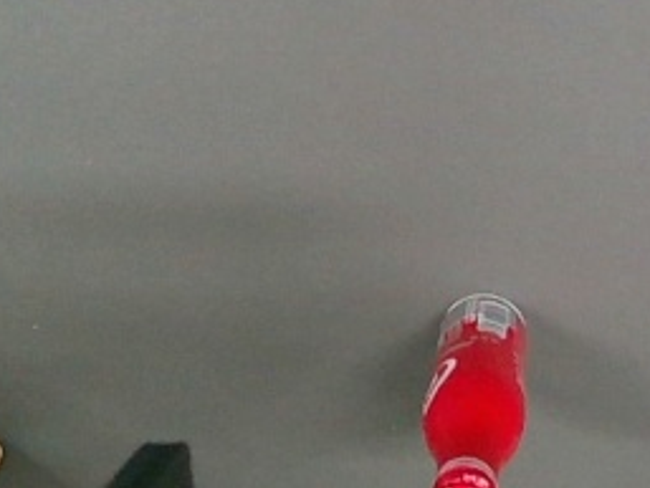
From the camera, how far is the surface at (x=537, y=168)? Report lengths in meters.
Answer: 0.562 m
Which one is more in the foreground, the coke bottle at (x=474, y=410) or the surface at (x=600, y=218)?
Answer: the coke bottle at (x=474, y=410)
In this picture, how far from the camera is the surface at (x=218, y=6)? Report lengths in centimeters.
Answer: 56.4 cm
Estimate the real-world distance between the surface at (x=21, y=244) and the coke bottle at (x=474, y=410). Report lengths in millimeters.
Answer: 307 mm
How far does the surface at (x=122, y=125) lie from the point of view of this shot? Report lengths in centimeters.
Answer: 59.6 cm
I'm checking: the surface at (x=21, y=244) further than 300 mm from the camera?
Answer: yes
